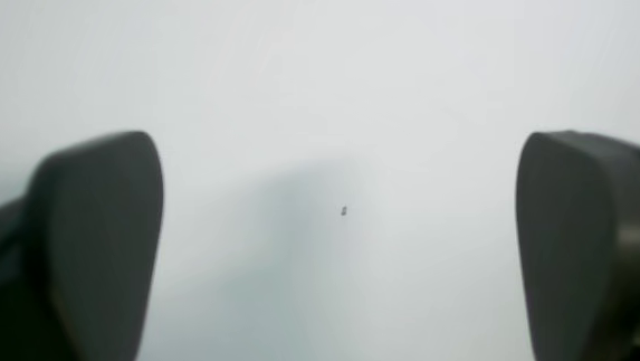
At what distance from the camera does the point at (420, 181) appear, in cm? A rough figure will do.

19

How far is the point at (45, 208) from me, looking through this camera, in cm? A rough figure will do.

8

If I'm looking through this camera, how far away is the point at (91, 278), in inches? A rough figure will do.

3

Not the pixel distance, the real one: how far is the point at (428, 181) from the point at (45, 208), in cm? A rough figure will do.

13

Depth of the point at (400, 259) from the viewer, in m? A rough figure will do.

0.20

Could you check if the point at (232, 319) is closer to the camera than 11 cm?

No

